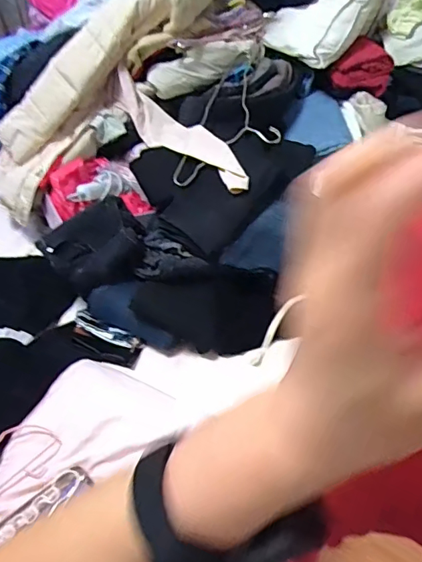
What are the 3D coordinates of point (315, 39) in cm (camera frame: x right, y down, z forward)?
(29.0, -66.8, 137.4)

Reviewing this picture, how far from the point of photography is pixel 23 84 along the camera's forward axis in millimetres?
1674

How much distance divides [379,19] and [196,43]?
632 millimetres

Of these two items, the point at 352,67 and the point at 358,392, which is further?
the point at 352,67

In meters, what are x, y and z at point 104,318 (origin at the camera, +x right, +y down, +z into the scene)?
(-0.246, 0.088, 1.162)

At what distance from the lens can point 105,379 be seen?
1.080m

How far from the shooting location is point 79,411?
104.5 cm

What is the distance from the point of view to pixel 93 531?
240 mm

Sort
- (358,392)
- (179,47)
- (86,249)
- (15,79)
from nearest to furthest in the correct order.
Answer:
1. (358,392)
2. (86,249)
3. (179,47)
4. (15,79)

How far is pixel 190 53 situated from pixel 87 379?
849 millimetres

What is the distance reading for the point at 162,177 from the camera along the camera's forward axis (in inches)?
48.72

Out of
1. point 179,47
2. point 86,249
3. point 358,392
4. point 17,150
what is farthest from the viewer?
point 17,150

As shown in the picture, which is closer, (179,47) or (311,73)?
(179,47)

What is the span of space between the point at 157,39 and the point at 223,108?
23.3 cm

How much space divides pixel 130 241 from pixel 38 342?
0.988 feet

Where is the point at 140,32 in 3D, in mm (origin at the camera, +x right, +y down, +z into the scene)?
(-176, -624, 1258)

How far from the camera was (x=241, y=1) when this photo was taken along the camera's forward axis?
1.378 m

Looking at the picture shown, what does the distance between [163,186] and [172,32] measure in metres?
0.387

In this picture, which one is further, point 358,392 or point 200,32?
point 200,32

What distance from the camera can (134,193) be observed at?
4.499ft

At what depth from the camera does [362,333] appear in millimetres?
154

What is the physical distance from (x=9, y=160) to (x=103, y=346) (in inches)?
24.89

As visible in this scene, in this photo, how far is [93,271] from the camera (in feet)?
3.619
